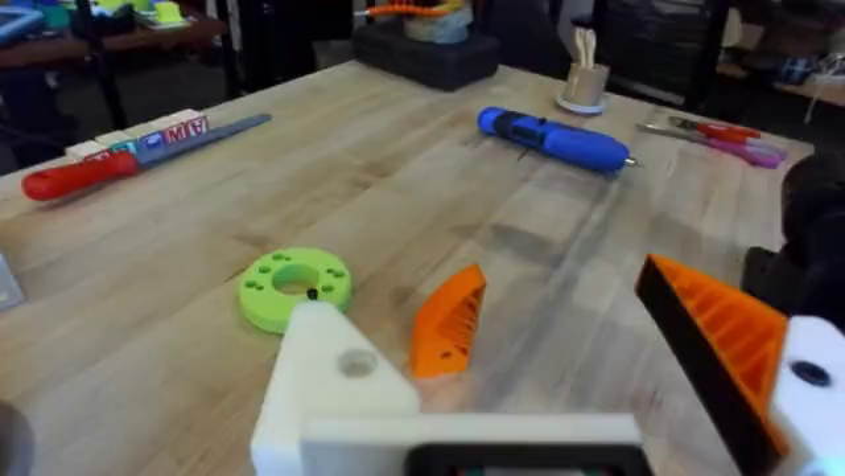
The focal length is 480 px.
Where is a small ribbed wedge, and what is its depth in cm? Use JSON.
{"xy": [445, 321], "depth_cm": 31.6}
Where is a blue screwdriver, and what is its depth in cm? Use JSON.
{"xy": [555, 138], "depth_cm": 62.1}
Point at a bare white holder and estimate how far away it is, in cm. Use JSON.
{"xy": [341, 384], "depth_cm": 10.3}
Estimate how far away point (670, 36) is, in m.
1.492
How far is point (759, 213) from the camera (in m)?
0.568
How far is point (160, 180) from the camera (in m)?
0.531
